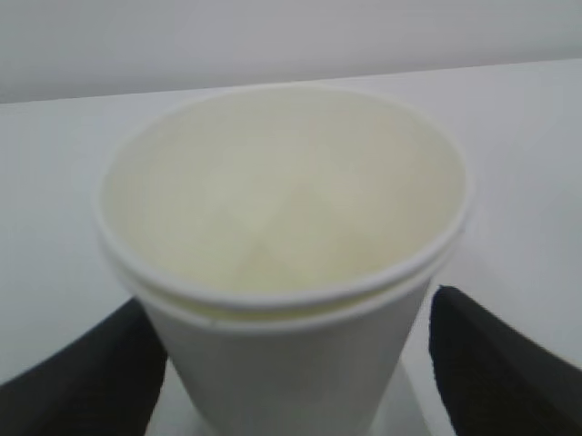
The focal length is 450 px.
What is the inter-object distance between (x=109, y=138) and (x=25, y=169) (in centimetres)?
4.8

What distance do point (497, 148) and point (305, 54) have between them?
0.529ft

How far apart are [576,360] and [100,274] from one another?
0.575ft

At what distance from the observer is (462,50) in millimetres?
369

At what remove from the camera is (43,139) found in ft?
0.879

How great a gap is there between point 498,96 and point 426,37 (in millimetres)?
80

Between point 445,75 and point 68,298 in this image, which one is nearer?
point 68,298

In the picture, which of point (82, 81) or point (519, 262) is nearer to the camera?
point (519, 262)

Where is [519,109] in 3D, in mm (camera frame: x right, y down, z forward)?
(150, -62, 296)

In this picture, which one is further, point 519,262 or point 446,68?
point 446,68

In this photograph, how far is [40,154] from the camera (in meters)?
0.254

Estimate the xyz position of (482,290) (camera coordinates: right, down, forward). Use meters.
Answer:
(0.074, 0.034, 0.173)

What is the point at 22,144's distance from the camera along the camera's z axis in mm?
263

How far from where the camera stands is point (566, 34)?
37.6cm

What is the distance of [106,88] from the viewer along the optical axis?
0.333m

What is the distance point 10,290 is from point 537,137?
11.02 inches

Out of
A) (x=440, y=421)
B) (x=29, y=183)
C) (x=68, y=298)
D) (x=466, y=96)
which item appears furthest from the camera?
(x=466, y=96)

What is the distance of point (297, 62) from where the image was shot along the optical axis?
0.347 meters

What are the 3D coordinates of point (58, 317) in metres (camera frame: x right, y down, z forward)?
(-0.084, 0.042, 0.164)

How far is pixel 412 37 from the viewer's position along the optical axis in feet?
1.153

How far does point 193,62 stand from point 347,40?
11.8 centimetres

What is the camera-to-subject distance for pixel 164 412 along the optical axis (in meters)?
0.136

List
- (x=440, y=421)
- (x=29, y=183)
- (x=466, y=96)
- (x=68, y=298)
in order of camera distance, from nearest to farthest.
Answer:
1. (x=440, y=421)
2. (x=68, y=298)
3. (x=29, y=183)
4. (x=466, y=96)
